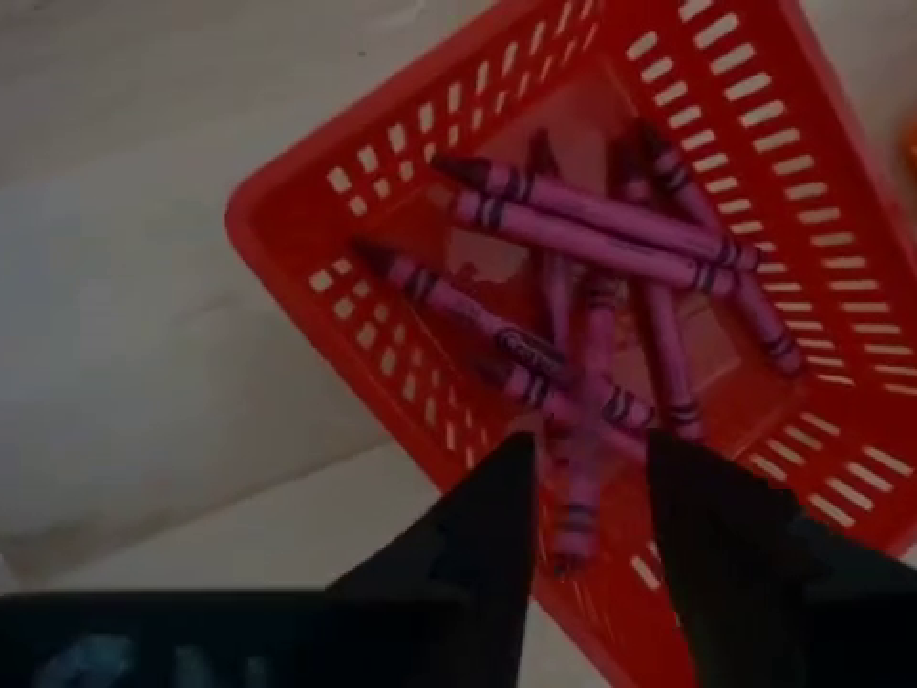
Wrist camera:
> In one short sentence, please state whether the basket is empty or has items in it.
The basket has several crayons in it.
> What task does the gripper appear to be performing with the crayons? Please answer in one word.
Grasping
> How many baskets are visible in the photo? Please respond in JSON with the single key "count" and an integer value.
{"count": 1}
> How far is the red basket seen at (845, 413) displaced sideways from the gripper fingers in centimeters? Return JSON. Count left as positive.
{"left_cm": -8.1}
